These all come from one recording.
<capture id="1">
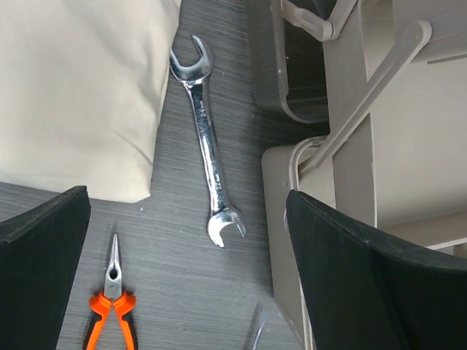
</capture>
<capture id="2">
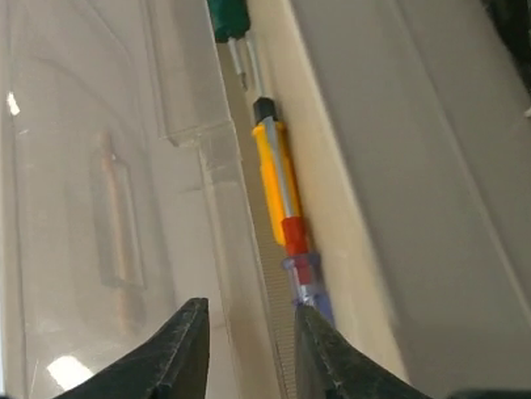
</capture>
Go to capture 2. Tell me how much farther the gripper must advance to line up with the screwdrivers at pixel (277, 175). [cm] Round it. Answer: approx. 14 cm
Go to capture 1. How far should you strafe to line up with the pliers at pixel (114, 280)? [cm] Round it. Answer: left: 8 cm
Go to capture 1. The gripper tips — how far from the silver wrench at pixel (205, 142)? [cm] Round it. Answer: approx. 21 cm
